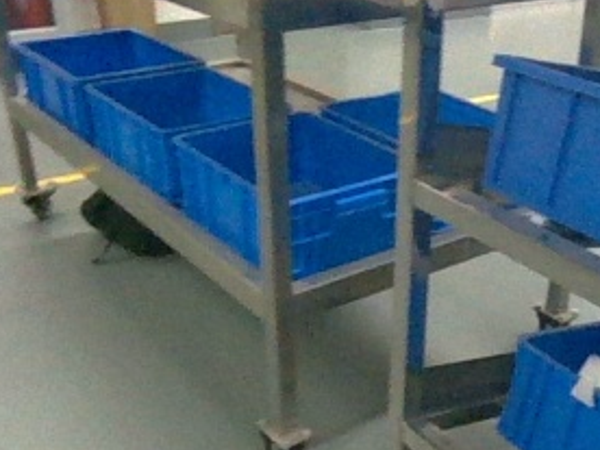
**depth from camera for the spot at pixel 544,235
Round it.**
about 103 cm

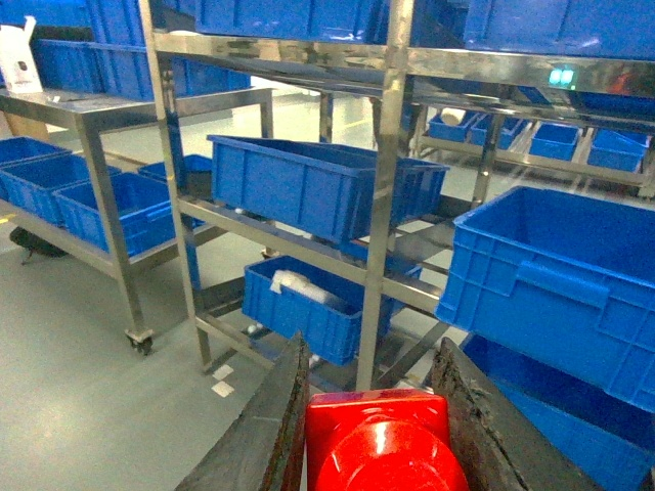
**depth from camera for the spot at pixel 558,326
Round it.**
about 55 cm

